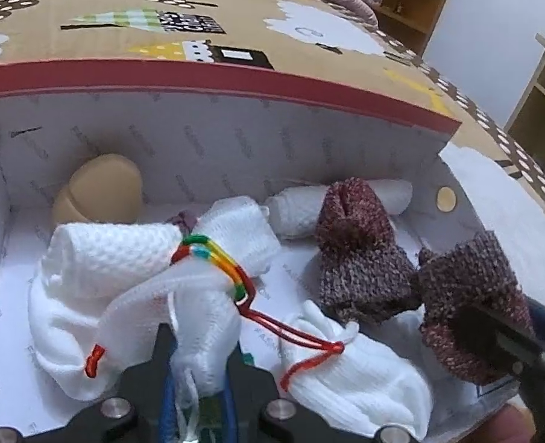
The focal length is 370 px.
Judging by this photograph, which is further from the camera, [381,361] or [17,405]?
[381,361]

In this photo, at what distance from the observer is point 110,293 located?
11.9 centimetres

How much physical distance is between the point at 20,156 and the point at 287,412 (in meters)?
0.162

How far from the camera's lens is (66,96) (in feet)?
0.440

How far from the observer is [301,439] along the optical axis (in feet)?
0.222

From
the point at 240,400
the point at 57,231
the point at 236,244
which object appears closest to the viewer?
the point at 240,400

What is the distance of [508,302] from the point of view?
0.136m

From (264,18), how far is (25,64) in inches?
23.29

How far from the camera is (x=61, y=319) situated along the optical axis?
0.358 feet

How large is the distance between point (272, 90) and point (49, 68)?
0.334 ft

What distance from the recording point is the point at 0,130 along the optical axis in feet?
0.428

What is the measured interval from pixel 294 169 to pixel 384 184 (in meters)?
0.066

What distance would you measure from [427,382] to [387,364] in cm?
2.4

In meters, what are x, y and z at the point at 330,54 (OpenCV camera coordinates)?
(0.103, -0.266, 0.549)

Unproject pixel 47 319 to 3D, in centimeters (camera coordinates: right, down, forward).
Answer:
(-7.7, 3.4, 10.7)

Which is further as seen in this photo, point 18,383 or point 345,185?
point 345,185

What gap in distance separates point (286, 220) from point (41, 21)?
48.3 cm

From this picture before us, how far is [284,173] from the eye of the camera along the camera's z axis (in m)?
0.222

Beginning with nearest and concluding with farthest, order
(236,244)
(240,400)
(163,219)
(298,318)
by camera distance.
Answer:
1. (240,400)
2. (236,244)
3. (298,318)
4. (163,219)

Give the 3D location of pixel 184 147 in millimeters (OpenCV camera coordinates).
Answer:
(-44, -38, 183)

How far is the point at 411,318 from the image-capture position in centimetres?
20.9

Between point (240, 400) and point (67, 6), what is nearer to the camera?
point (240, 400)

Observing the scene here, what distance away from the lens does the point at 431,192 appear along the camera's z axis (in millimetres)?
254
